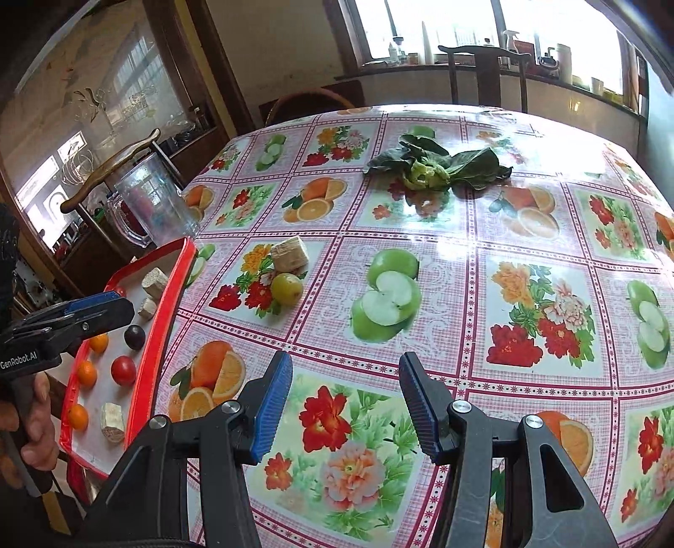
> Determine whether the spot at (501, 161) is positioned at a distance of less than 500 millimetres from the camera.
yes
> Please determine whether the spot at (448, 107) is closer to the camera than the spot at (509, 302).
no
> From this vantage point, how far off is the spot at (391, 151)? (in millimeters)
It's 300 millimetres away.
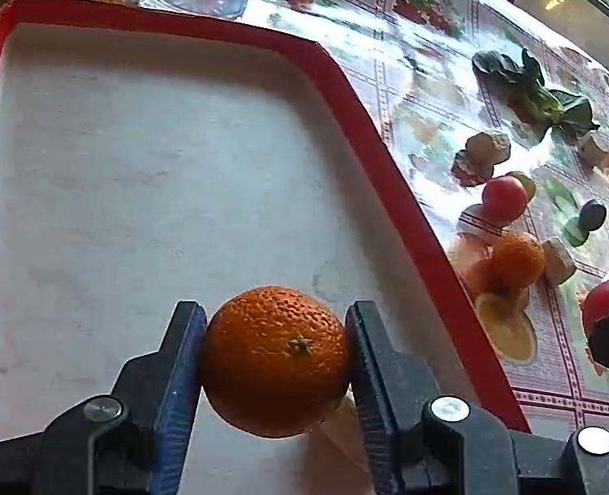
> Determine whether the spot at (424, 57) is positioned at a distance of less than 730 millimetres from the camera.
yes
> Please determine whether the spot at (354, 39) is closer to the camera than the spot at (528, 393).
no
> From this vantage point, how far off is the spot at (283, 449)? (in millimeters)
It's 171 millimetres away.
